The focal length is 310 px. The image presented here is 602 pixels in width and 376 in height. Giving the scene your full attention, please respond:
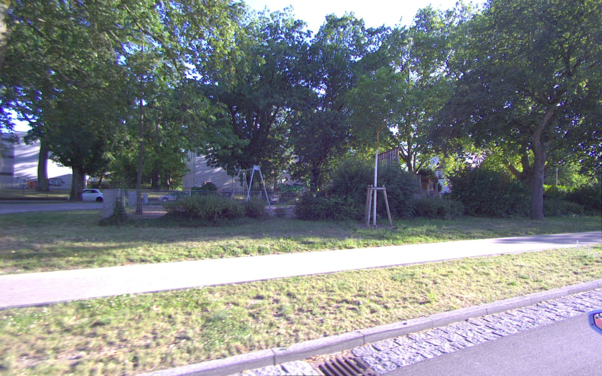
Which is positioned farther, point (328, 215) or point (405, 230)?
point (328, 215)

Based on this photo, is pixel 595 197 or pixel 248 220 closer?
pixel 248 220

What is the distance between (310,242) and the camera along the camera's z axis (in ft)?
24.7

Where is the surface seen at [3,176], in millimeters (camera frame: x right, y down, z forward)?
(-50930, -2221, 52412)

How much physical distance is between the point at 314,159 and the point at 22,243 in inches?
961

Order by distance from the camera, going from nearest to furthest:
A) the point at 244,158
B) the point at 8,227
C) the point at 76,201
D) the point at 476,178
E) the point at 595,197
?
1. the point at 8,227
2. the point at 476,178
3. the point at 595,197
4. the point at 76,201
5. the point at 244,158

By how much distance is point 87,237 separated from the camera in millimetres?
6871

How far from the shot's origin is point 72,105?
10.1 meters

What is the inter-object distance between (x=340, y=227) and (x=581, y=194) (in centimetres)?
1975

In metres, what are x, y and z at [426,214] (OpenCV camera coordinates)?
(5.46, 1.03, 13.69)

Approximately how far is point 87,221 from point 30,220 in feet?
6.78

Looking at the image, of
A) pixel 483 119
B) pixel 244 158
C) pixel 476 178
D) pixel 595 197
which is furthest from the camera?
pixel 244 158

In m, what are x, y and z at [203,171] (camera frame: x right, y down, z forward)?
(-18.85, -3.41, 58.07)

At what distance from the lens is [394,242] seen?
26.3ft

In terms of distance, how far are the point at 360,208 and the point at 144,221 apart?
738 cm

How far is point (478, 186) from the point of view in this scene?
1524cm

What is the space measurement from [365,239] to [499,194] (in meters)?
10.6

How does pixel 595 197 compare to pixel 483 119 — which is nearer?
pixel 483 119

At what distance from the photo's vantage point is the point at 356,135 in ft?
36.4

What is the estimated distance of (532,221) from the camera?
507 inches

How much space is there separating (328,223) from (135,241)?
5.48 meters

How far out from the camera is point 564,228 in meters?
11.8

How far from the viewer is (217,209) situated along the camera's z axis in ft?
32.9
